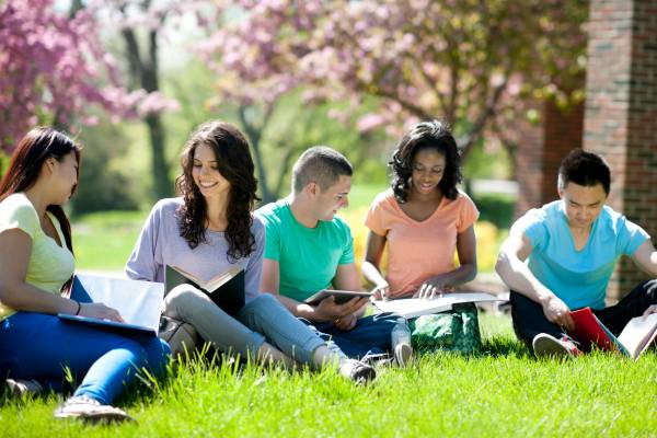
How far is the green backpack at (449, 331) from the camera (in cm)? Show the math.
Edges: (410, 328), (479, 328)
True size: about 36.9 cm
Size in pixels = 479 - 410 = 69 px
Focal length: about 1930 px
Depth = focal length * true size / size in pixels = 1930 * 36.9 / 69 = 1032.1 cm
